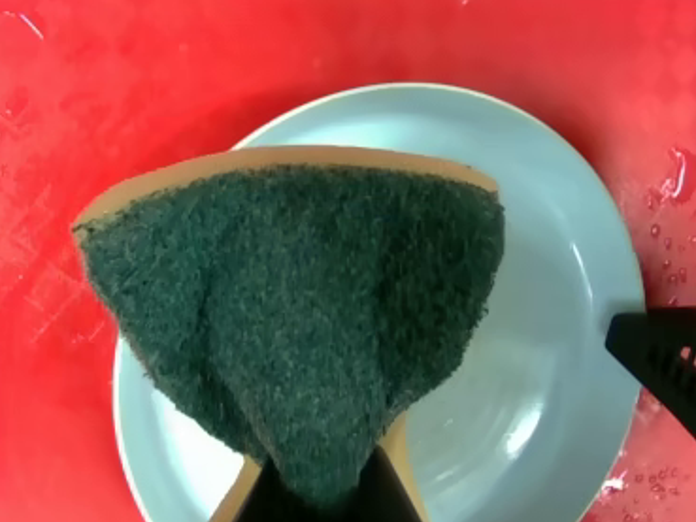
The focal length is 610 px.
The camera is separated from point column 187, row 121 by 0.187 m.
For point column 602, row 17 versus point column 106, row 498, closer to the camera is point column 106, row 498.
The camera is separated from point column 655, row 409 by 0.260 m.
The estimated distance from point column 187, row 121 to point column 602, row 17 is 0.155 m.
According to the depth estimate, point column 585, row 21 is 0.225 m from the camera.
